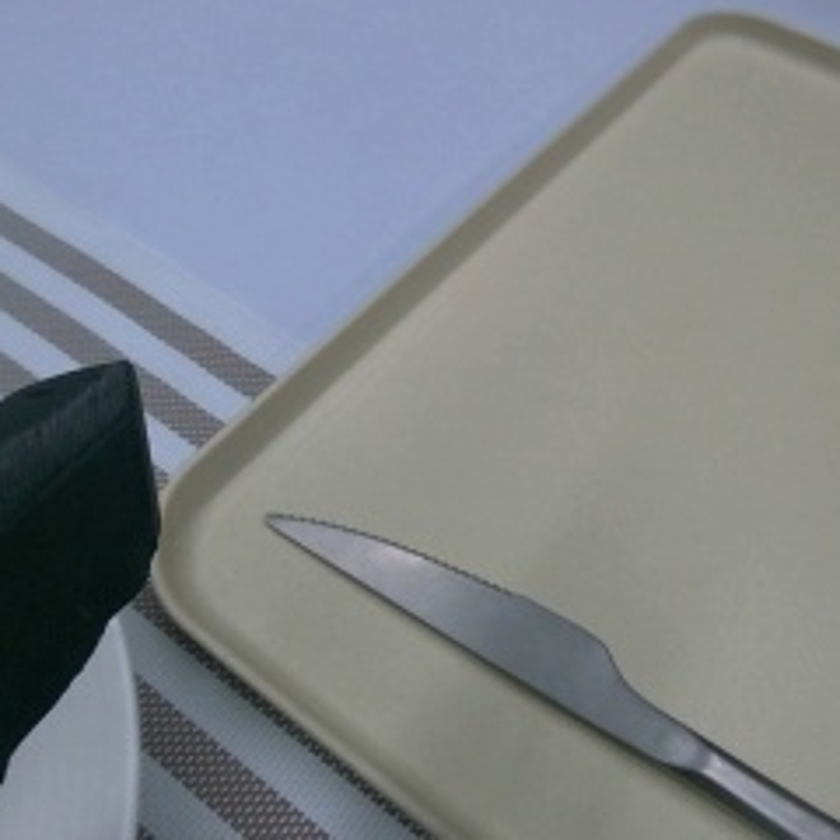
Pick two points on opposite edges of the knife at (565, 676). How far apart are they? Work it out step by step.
Real size ≈ 2.0 cm
Edge pixels: (550, 702), (590, 636)
Size in pixels = sqrt((590 - 550)^2 + (702 - 636)^2) = 77 px
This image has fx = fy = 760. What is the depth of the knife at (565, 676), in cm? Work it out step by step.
Distance from the camera = focal length * real size / size in pixels = 760 * 2.0 / 77 = 19.7 cm
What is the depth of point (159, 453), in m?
0.226
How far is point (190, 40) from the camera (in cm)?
35.3
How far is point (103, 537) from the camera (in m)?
0.075
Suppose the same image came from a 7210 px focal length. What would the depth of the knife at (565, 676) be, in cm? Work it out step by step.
Distance from the camera = focal length * real size / size in pixels = 7210 * 2.0 / 77 = 187.3 cm
